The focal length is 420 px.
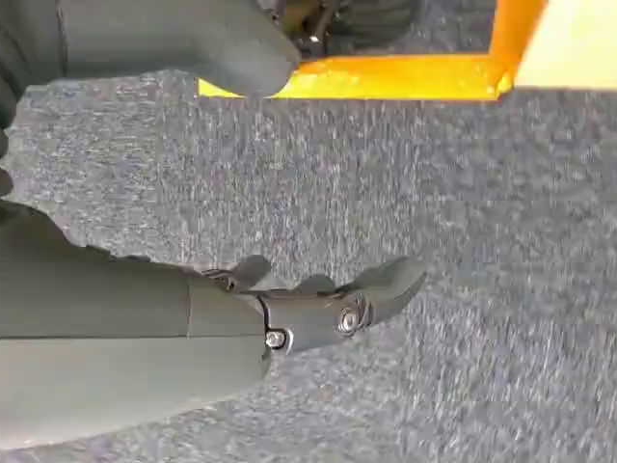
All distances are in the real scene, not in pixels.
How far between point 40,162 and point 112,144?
207mm

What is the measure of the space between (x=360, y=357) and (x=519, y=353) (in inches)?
9.42

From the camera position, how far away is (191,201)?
75.2 cm

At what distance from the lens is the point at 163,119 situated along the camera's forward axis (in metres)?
0.741

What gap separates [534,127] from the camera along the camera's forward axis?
538mm

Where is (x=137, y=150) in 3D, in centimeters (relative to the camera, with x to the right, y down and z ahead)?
(-31.8, -15.0, 77.6)

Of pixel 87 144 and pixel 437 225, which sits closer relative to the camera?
pixel 437 225

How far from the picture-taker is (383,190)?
62.0cm

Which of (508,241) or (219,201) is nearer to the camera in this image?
(508,241)

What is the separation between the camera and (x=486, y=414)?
635mm

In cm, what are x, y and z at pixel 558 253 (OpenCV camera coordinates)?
(33.9, 2.9, 55.9)

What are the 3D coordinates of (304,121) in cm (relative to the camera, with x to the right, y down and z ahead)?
(-0.6, -17.0, 64.5)

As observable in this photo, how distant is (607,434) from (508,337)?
0.636 feet

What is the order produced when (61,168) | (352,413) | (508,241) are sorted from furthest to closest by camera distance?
1. (61,168)
2. (352,413)
3. (508,241)

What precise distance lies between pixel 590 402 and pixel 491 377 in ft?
0.439

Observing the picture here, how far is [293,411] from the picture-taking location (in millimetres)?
753

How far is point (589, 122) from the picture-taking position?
0.517 meters

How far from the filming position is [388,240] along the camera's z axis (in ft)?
2.074

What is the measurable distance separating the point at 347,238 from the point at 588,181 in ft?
1.089

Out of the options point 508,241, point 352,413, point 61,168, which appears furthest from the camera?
point 61,168

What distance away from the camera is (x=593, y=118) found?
20.27 inches

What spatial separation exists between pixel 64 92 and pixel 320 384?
0.738 m

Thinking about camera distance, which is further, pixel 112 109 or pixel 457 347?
pixel 112 109
